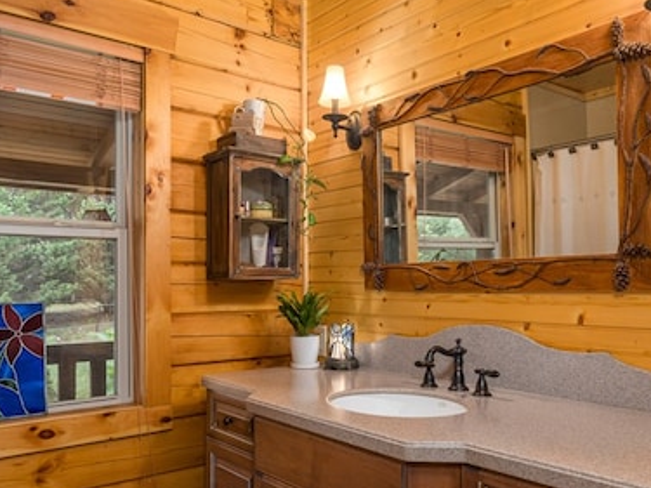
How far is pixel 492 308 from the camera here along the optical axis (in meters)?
1.94

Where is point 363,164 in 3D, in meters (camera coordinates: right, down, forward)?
(0.16, -0.32, 2.47)

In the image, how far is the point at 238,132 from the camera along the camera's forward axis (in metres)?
2.43

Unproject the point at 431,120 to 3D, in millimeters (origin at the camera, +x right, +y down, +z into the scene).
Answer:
(382, -437, 2180)

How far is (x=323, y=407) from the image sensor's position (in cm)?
164

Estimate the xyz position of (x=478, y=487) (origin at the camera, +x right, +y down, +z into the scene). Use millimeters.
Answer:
(317, 504, 1205)

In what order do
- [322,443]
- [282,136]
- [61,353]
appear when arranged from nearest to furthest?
[322,443]
[61,353]
[282,136]

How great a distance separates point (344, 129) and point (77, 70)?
3.30 ft

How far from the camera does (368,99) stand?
8.25 feet

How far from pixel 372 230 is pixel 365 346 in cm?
46

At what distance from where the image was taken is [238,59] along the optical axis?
2669mm

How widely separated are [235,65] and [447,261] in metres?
1.27

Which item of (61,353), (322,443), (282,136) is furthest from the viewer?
(282,136)

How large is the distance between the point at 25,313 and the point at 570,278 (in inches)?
71.6

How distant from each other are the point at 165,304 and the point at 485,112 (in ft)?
4.49

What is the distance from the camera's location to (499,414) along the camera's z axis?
1499 mm

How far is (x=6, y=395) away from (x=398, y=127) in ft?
5.48

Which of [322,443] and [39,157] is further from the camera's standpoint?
[39,157]

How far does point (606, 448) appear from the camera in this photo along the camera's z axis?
1142 mm

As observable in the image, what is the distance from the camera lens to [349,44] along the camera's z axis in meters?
2.64

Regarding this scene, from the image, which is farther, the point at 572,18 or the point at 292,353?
the point at 292,353

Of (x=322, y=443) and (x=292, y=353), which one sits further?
(x=292, y=353)

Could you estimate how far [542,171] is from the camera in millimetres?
1796
